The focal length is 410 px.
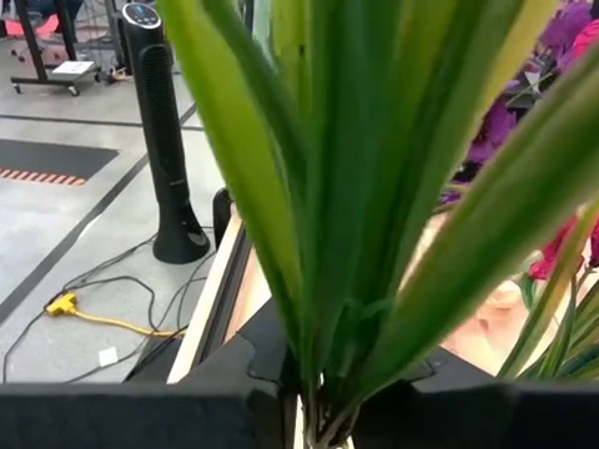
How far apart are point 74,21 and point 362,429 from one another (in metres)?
4.612

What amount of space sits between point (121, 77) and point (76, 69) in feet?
1.274

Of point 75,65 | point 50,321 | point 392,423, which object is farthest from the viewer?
point 75,65

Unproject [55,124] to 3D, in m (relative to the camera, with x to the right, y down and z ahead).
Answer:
(-1.840, -0.758, 2.945)

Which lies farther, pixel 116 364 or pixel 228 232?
pixel 116 364

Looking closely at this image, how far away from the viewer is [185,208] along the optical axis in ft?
5.558

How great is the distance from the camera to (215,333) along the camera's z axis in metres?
0.412

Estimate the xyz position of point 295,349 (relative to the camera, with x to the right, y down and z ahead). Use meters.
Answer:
(-0.001, 0.022, 0.069)

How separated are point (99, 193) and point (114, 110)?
4.229ft

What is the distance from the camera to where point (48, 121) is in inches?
117.42

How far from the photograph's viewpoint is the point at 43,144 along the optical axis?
105.25 inches

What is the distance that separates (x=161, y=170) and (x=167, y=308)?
54.3cm

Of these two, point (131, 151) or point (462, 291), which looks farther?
point (131, 151)

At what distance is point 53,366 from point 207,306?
122.6cm

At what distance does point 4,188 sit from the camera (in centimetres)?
221.0

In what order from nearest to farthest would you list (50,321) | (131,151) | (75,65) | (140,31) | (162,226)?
1. (140,31)
2. (50,321)
3. (162,226)
4. (131,151)
5. (75,65)

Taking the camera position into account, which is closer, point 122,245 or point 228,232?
point 228,232

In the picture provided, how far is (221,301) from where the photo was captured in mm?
447

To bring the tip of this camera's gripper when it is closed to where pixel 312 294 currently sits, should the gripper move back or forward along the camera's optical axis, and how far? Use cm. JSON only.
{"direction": "back", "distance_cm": 4.3}

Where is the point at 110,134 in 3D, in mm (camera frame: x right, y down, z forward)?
(-1358, -650, 2833)

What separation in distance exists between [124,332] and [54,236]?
77.5 centimetres

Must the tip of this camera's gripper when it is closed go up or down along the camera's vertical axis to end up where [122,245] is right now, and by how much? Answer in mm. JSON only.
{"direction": "down", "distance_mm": 77}

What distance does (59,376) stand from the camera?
4.259 feet

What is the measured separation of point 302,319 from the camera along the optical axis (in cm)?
6.9

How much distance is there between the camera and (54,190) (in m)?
2.217

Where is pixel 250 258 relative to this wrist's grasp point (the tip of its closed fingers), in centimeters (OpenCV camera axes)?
(-6.9, 2.5, 41.5)

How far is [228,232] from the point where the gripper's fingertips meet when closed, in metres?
0.459
